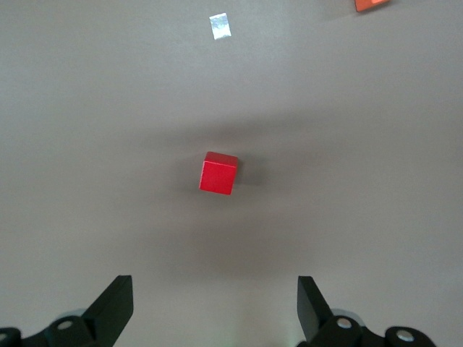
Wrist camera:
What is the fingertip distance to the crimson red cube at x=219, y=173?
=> 0.257 m
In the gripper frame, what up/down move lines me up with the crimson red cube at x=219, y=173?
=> 0.044 m up
